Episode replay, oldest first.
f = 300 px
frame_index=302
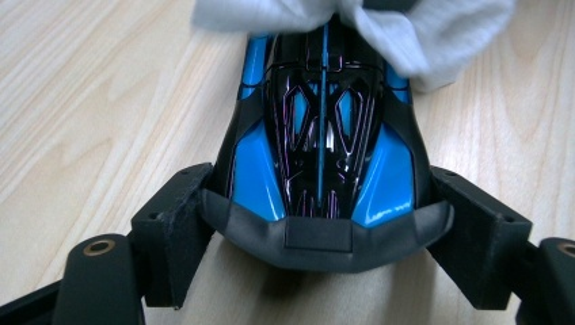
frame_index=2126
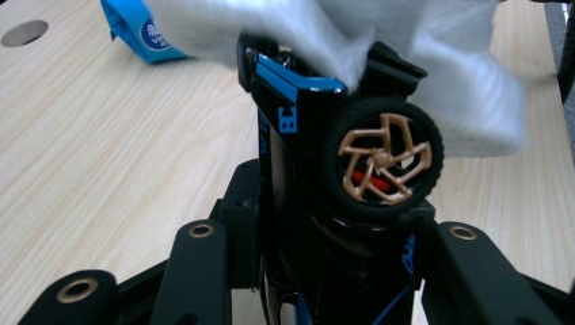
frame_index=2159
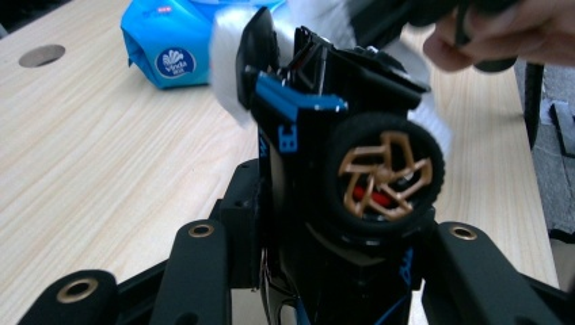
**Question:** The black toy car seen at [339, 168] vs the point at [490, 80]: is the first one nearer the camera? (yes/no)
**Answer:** yes

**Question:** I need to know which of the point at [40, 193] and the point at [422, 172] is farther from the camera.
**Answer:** the point at [40, 193]

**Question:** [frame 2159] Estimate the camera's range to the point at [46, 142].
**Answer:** 258 mm

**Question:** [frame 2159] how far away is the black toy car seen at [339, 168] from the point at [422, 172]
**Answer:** 19 mm

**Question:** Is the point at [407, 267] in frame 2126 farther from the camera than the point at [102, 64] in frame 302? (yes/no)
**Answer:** no

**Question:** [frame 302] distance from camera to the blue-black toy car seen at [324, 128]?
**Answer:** 79 mm

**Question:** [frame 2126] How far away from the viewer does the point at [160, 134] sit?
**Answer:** 229 mm

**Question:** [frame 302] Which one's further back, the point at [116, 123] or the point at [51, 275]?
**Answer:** the point at [116, 123]

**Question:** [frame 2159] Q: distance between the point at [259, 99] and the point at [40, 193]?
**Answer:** 243 mm

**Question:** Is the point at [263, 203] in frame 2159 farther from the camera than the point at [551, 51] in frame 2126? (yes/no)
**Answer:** no

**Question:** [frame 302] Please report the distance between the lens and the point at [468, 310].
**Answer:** 92 mm

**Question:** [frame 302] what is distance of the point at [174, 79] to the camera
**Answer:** 146 mm

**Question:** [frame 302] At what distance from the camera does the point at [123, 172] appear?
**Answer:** 126 mm

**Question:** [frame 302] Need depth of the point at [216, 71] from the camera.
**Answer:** 146 mm

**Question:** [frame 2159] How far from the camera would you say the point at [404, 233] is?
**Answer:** 68 mm

